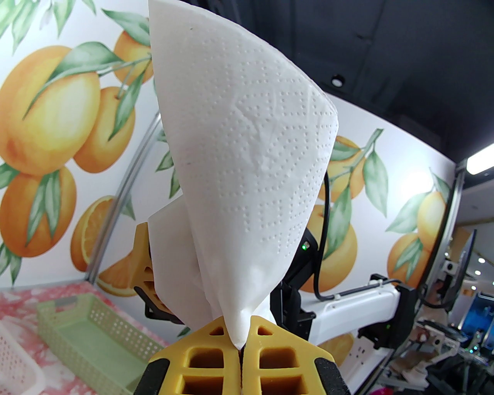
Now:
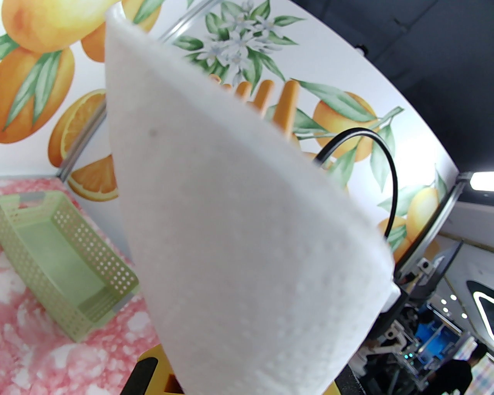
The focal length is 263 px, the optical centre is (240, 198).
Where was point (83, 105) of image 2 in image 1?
[93, 213]
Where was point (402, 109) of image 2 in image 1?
[381, 130]
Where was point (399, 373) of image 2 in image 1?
[469, 368]
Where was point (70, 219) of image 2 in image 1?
[105, 316]
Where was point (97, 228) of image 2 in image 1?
[133, 320]
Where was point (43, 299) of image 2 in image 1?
[91, 383]
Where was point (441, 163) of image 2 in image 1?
[435, 164]
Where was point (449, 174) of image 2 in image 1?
[446, 171]
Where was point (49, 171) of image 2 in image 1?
[77, 276]
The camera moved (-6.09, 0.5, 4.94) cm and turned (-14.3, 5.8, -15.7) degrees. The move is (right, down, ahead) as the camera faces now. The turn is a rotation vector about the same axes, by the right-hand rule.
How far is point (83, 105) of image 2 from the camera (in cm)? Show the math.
Match in image 1: (93, 213)
Lens distortion: too large to triangulate
Depth ≈ 59.5 cm
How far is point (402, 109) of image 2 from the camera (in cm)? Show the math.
Match in image 1: (381, 130)
Lens distortion: too large to triangulate
Depth ≈ 66.2 cm
